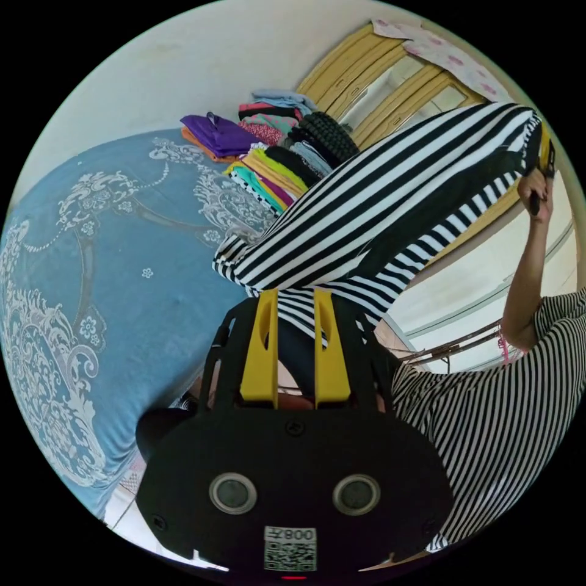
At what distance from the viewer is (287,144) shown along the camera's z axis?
926 millimetres

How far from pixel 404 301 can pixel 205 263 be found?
2201 millimetres

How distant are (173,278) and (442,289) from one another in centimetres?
227.5

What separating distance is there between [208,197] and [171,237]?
25.2cm

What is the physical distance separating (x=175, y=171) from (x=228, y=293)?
0.65 metres

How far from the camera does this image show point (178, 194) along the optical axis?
0.47 metres

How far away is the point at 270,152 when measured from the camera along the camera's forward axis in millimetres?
586

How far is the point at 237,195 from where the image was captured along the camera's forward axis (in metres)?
0.63

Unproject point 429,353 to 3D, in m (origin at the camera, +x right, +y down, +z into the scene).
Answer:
(1.237, 0.524, 1.250)

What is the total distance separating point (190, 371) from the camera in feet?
1.02

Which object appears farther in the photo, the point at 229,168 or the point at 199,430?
the point at 229,168

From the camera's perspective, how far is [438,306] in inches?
64.83

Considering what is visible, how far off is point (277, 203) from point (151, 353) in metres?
0.68

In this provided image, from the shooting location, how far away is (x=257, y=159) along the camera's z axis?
1.953 feet

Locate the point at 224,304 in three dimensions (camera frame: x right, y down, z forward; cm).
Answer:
(-18.0, 1.8, 41.4)

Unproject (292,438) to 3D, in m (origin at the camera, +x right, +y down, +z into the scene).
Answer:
(-0.001, 0.045, 0.044)

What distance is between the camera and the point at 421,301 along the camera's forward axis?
176.0 centimetres

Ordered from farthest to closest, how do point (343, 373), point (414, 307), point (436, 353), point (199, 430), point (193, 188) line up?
point (414, 307), point (436, 353), point (193, 188), point (343, 373), point (199, 430)

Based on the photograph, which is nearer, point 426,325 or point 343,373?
point 343,373

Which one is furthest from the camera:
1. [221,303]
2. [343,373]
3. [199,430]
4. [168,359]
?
[221,303]

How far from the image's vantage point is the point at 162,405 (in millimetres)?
239

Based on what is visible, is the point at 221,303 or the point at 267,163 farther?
the point at 267,163

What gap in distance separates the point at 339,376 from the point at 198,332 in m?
0.37
